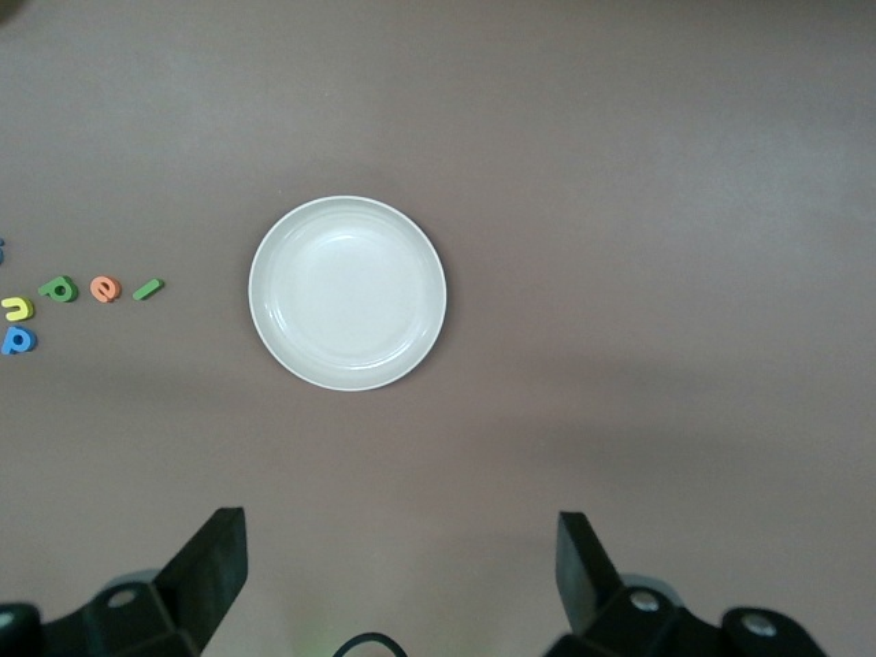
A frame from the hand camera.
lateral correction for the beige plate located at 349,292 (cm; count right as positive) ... -8.1
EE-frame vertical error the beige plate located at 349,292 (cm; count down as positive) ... -5.4
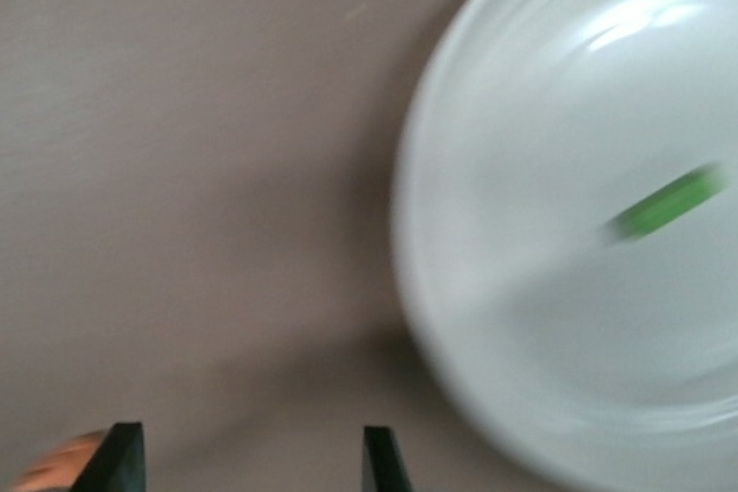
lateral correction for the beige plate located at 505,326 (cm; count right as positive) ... 8.2
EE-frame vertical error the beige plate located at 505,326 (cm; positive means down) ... -2.1
